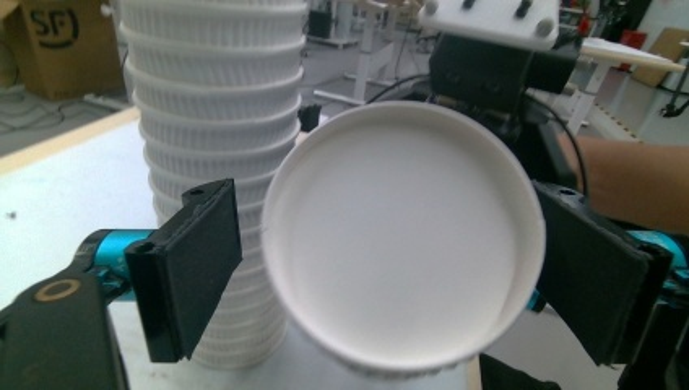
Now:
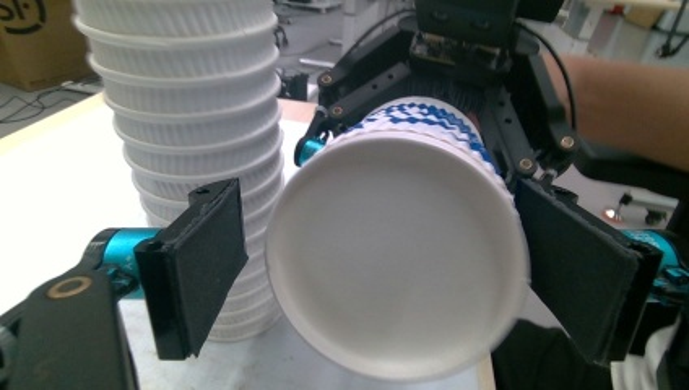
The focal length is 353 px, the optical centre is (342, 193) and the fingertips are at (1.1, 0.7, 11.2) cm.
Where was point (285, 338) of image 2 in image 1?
[279, 369]
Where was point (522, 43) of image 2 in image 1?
[532, 114]
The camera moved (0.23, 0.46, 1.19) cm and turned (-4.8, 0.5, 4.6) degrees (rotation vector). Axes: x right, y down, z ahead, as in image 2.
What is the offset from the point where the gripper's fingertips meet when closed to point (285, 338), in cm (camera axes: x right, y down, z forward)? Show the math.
In image 1: (279, 369)
Lens distortion: small
Corrected for the turn = (279, 369) rotated by (4.8, -0.5, -4.6) degrees = (291, 338)
Shift in x = 291 − 285 = 6 px, too small to triangulate
Depth ≈ 24.0 cm
Right of the camera = (x − centre x) × depth ÷ focal length = (285 − 342) × 24.0 ÷ 353 = -3.9 cm
Down from the camera = (y − centre y) × depth ÷ focal length = (338 − 193) × 24.0 ÷ 353 = 9.9 cm
From the fingertips = (right, down, depth) − fingertips = (-3.9, 9.9, 24.0) − (1.1, 0.7, 11.2) = (-5.0, 9.2, 12.8) cm
Between the fingers? no
